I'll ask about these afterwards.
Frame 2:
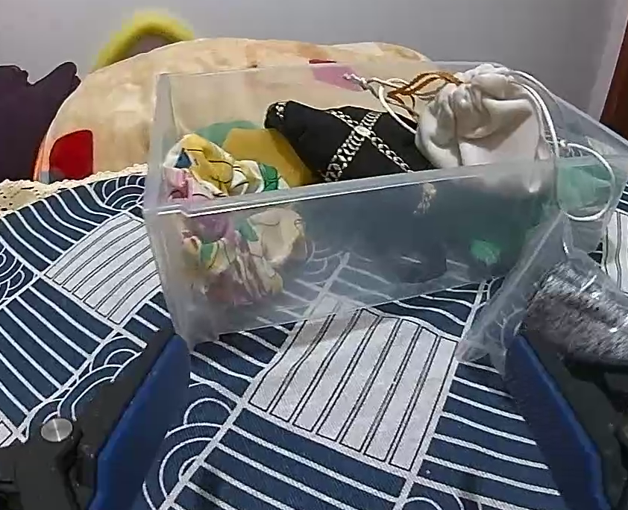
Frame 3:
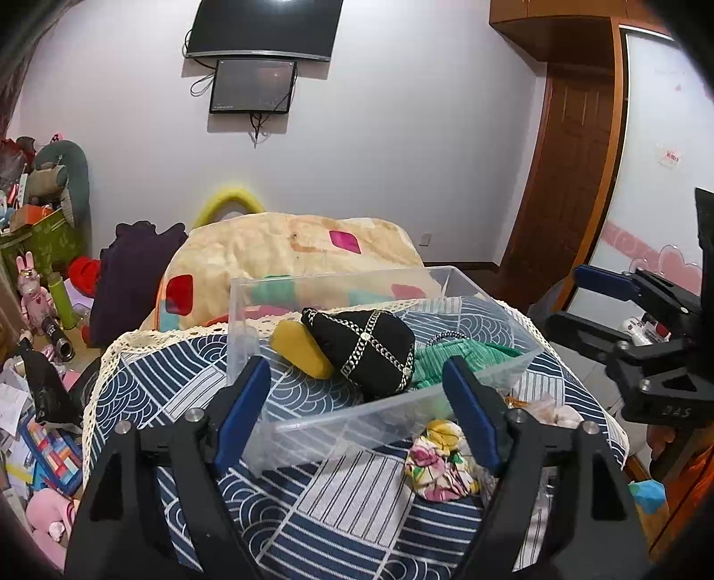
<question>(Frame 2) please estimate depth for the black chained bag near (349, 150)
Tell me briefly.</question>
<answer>Roughly 22.5 cm from the viewpoint.</answer>
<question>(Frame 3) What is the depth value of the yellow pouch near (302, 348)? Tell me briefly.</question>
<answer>Roughly 22.8 cm from the viewpoint.</answer>
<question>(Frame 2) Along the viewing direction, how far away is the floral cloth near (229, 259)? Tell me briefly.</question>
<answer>I'd say 17.1 cm.</answer>
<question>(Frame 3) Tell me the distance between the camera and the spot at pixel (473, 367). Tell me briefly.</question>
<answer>That's 22.2 cm.</answer>
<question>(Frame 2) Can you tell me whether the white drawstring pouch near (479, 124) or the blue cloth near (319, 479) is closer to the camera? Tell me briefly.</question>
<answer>The blue cloth is closest.</answer>
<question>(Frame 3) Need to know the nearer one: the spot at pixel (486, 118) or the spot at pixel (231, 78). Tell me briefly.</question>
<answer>The spot at pixel (231, 78) is closer to the camera.</answer>
